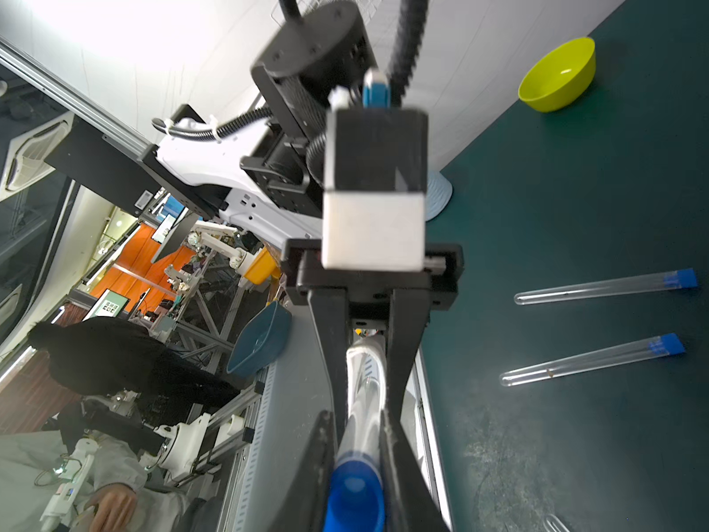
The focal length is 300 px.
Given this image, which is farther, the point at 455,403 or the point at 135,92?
the point at 135,92

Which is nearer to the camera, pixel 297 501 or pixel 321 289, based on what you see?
pixel 297 501

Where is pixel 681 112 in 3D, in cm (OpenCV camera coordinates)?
(39.6, -17.3, 36.2)

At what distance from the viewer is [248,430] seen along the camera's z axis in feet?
2.36

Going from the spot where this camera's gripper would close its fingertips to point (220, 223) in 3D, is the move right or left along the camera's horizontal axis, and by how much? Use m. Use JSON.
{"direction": "left", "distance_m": 0.200}

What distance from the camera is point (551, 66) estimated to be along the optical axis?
1.736ft

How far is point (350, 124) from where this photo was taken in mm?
75

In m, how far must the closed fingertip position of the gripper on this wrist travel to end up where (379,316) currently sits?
0.06

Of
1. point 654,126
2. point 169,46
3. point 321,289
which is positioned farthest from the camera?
point 169,46

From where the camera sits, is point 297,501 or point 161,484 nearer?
point 297,501

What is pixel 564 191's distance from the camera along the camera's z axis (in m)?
0.43

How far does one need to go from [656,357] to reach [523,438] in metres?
0.14

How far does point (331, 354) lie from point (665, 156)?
1.498 feet

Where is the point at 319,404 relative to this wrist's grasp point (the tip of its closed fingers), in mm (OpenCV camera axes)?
(-68, 204, 490)

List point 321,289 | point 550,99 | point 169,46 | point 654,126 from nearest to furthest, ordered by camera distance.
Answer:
point 321,289 → point 654,126 → point 550,99 → point 169,46

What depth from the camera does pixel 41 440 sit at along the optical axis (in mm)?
678

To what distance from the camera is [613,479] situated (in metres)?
0.25

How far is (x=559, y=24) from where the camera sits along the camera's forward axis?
0.54 meters

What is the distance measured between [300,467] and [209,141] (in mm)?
317

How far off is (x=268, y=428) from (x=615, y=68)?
2.967 ft

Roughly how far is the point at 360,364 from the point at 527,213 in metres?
0.43

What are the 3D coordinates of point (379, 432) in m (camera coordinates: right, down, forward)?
(0.007, 0.043, 0.084)

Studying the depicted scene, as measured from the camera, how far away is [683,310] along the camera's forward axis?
27.3 cm

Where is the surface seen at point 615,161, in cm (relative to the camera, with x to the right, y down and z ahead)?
(34.2, -12.8, 39.3)

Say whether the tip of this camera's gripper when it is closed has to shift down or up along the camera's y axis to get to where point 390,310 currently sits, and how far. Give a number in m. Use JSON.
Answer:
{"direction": "up", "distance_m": 0.029}

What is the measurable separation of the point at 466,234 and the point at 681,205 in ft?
0.85

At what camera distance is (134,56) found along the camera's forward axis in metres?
0.56
